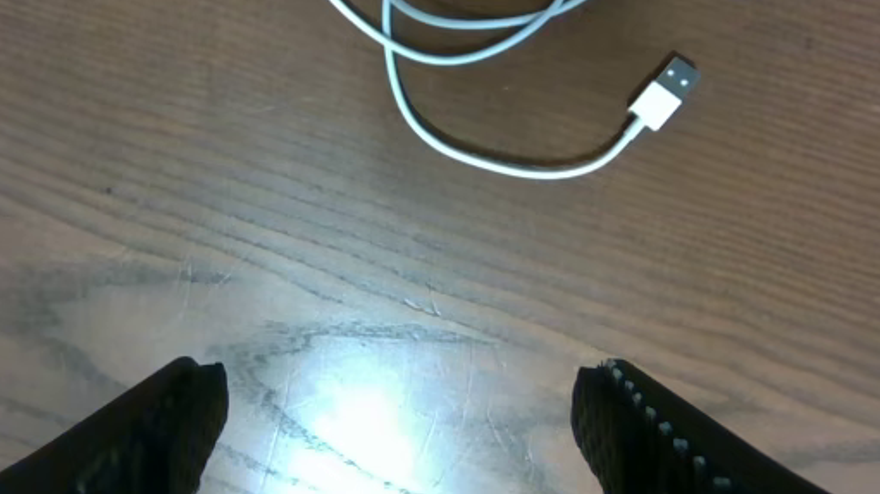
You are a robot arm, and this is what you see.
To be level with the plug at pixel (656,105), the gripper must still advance 13.2 cm.
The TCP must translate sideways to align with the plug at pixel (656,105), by 9.6 cm right.
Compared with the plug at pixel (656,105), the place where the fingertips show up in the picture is lower.
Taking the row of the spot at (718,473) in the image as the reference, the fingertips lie above it.
